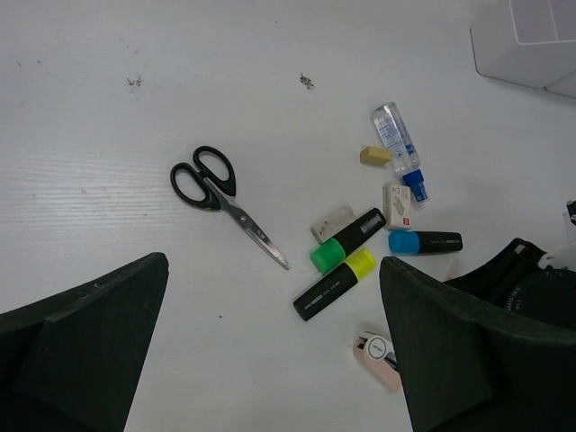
Q: Should the end effector go left or right so it's aligned with the scissors at column 214, row 202?
A: left
Q: On which side, left or right, of the fingers is the beige eraser at column 379, row 157?
A: right
Q: Distance the end effector must still advance to come level with the beige eraser at column 379, row 157?
A: about 244 mm
Q: how far forward must the claw go to be level with the scissors at column 214, row 202
A: about 160 mm
